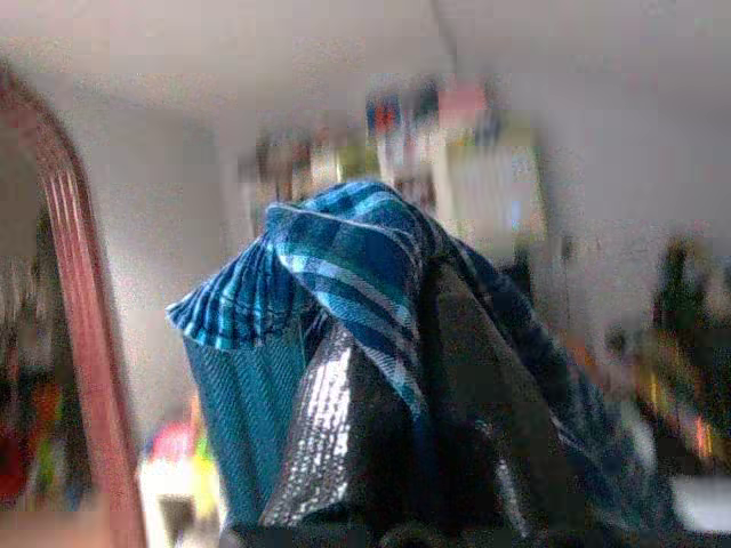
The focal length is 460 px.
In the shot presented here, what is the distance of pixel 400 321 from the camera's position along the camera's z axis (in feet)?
0.211

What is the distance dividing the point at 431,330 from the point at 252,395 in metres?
0.052

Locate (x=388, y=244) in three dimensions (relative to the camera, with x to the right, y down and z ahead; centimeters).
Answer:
(0.4, -0.4, 7.2)

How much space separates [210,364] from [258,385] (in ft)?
0.038

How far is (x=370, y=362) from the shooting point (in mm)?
61

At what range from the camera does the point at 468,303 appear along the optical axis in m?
0.068

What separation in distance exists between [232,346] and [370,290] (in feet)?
0.145

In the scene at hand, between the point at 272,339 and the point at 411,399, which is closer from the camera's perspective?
the point at 411,399

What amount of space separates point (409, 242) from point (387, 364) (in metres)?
0.022

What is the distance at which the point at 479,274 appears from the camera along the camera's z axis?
107 mm

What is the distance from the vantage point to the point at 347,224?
7.5cm

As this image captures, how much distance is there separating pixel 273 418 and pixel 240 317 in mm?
25

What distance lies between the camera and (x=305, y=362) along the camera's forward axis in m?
0.095

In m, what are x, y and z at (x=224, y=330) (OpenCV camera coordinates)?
(-0.029, 0.013, 0.095)

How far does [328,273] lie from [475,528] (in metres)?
0.041

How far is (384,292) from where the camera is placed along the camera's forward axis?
67 millimetres

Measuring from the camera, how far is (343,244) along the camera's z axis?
7.1 centimetres

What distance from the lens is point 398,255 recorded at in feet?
0.233

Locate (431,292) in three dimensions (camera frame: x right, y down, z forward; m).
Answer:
(0.010, 0.004, 0.071)

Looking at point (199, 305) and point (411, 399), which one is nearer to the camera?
point (411, 399)
